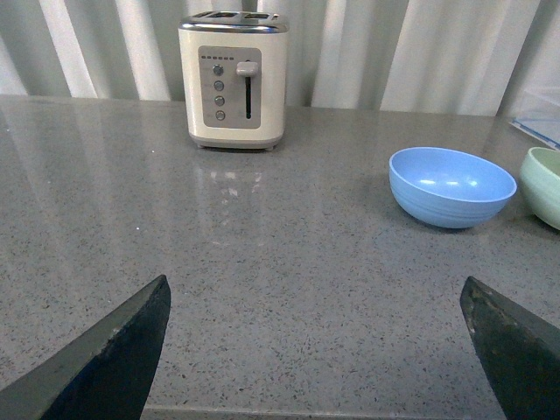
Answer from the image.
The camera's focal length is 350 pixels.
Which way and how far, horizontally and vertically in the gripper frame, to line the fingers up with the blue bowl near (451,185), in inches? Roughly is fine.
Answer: The gripper should go 8 in right and 5 in down.
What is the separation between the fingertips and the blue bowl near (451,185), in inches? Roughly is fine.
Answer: The gap is 16 in.
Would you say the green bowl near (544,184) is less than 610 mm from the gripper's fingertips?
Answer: Yep
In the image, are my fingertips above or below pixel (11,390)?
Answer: In the image, the fingertips are above pixel (11,390).
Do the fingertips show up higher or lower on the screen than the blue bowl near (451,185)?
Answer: The fingertips are lower in the picture.
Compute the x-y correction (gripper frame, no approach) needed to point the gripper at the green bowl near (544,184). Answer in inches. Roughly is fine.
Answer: Go 11 in right and 3 in down.
